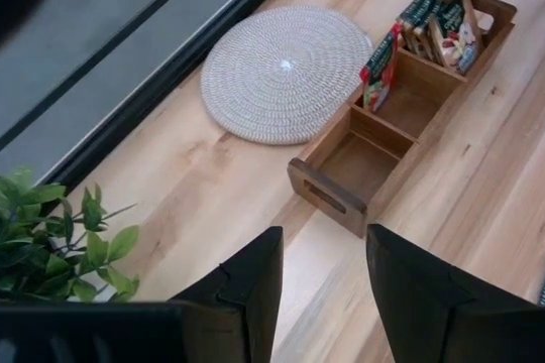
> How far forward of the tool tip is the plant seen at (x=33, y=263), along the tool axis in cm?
about 8.3 centimetres
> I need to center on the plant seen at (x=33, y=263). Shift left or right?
left
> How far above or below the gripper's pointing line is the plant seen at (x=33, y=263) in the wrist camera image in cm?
down: 6.5 centimetres
